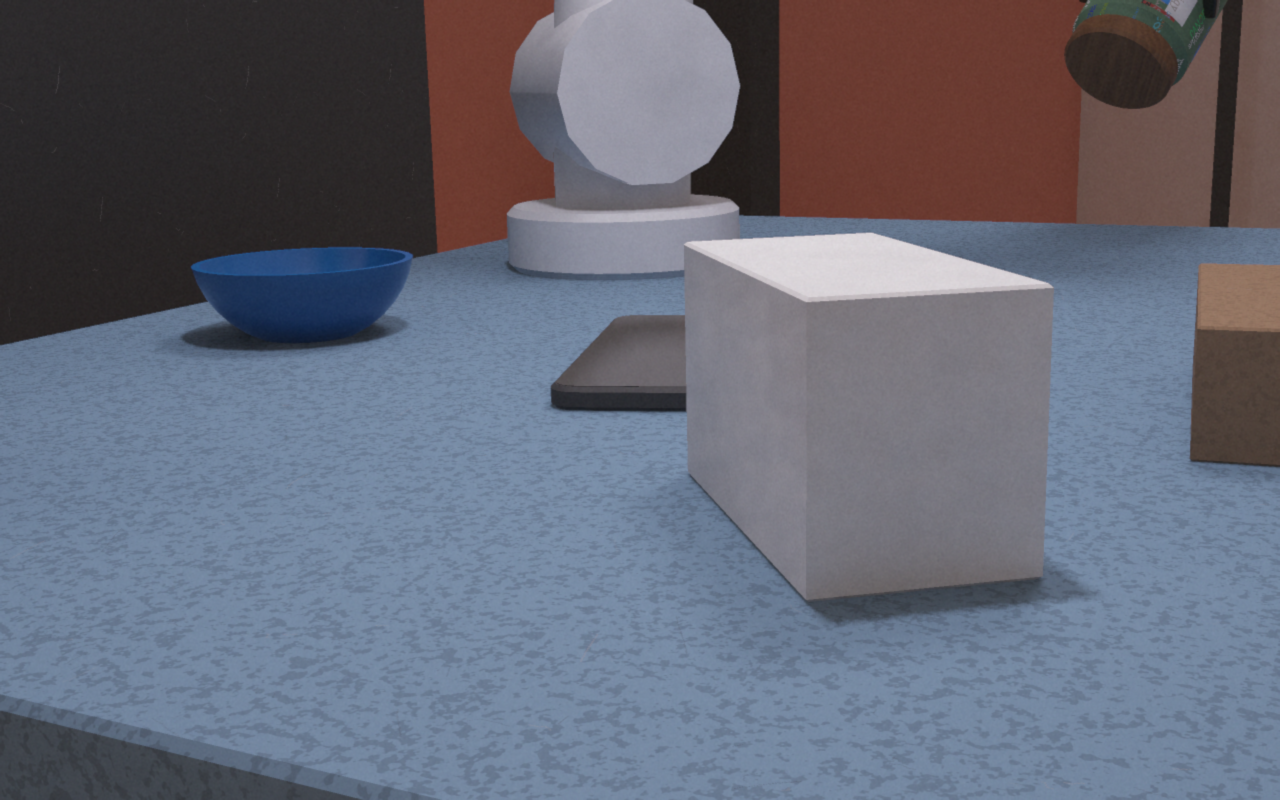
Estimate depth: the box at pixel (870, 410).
About 29.7 cm.
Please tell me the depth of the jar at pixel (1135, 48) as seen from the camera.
About 87.0 cm.
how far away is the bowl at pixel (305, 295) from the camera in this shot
About 58.7 cm.
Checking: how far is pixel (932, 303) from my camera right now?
About 29.5 cm.
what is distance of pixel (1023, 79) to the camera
About 401.3 cm.
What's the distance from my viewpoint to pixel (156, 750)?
About 24.9 cm.
